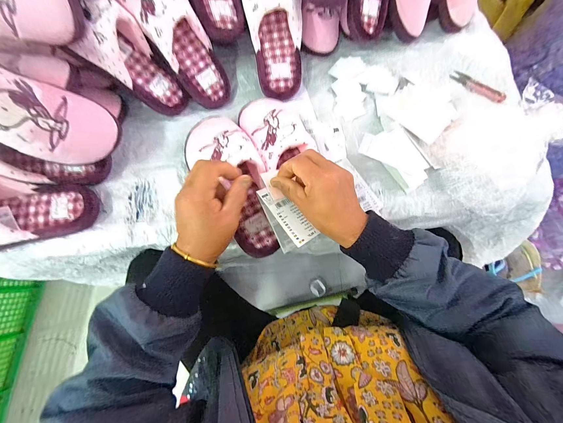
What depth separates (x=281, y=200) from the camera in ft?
1.113

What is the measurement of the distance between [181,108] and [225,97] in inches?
3.19

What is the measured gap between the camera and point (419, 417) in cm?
18.3

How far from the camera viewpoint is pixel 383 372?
22.8 centimetres

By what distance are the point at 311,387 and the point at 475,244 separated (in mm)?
538

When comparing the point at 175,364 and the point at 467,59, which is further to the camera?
the point at 467,59

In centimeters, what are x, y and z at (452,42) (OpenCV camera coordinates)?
(34.6, -34.1, 49.7)

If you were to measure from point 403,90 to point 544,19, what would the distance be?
615 mm

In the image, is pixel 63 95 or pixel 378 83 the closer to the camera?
pixel 63 95

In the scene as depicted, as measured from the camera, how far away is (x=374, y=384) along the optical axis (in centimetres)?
21.3

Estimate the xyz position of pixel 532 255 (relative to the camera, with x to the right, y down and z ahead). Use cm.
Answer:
(74.0, 13.0, 72.6)

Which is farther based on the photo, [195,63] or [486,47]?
[486,47]

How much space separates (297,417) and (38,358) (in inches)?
42.20

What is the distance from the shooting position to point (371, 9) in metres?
0.426

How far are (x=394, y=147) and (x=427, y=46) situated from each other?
25.8cm

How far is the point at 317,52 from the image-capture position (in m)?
0.491

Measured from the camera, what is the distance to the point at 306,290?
0.887 m

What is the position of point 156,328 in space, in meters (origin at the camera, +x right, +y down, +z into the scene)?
(-0.131, 0.122, 0.258)

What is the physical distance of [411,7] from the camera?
0.432m

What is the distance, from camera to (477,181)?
1.307 feet

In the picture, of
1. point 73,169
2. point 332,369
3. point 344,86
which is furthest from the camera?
point 344,86

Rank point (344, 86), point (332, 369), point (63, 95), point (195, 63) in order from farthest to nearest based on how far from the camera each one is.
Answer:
point (344, 86) → point (195, 63) → point (63, 95) → point (332, 369)

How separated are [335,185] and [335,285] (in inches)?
26.14
